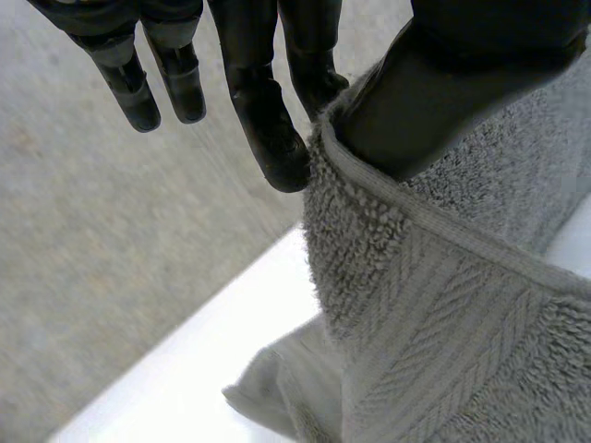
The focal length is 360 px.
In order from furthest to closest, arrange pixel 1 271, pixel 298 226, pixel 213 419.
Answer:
pixel 298 226 > pixel 1 271 > pixel 213 419

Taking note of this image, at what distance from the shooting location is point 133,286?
0.65 metres

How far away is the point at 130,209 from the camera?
64.6 centimetres

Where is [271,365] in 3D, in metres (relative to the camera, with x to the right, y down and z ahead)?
(-0.024, 0.135, 0.345)

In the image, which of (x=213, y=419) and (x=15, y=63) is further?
(x=15, y=63)

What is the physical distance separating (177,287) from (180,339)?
0.10 meters

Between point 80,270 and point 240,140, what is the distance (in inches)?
14.85

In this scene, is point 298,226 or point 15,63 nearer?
point 15,63

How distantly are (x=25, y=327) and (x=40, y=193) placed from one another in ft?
0.71

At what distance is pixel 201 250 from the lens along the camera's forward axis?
0.70m

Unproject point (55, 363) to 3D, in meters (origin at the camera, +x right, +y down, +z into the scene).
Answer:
(-0.400, 0.231, 0.597)

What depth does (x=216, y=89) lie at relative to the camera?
71.3 centimetres

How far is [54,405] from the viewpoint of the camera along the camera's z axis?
23.47 inches

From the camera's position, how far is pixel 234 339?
1.760 feet

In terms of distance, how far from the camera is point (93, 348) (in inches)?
24.48

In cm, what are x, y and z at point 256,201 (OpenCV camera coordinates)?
(-8.4, -4.8, 75.6)

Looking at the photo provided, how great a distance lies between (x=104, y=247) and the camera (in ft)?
2.06

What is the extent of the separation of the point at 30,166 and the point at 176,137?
0.781 feet

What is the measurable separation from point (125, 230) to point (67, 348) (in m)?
0.22

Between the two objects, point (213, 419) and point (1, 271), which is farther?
point (1, 271)

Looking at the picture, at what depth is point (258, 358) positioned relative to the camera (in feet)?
1.18

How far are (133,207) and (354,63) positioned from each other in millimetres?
601

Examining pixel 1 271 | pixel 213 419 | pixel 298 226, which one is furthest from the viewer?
pixel 298 226
